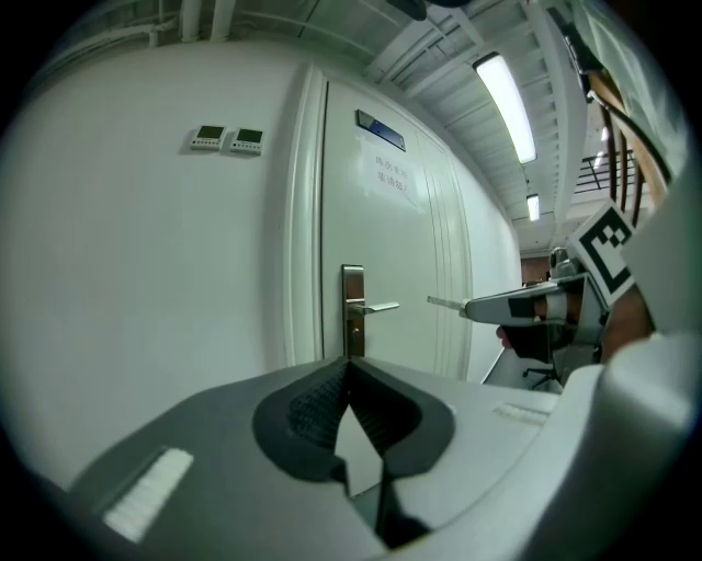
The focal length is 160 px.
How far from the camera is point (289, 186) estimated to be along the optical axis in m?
0.357

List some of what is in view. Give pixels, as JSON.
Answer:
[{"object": "key", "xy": [445, 302]}]

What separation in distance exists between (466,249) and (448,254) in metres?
0.250

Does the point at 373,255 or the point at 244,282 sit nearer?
the point at 244,282

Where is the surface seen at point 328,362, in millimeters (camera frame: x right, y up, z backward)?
(-13, -51, -100)

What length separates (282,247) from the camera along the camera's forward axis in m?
0.353

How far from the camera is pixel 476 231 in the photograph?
1.057 meters

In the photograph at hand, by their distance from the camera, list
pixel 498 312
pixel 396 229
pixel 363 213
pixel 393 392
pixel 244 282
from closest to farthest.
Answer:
pixel 393 392 → pixel 498 312 → pixel 244 282 → pixel 363 213 → pixel 396 229

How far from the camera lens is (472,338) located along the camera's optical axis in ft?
2.890

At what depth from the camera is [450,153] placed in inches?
36.25

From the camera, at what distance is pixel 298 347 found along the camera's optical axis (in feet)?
1.215

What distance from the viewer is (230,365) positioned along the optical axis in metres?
0.300

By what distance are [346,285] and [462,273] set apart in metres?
0.778

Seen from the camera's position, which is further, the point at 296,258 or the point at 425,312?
the point at 425,312

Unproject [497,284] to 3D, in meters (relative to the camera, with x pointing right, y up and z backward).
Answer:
(1.505, -0.024, -1.352)

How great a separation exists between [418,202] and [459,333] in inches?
29.17

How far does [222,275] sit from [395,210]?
0.575 meters

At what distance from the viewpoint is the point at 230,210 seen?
0.312m
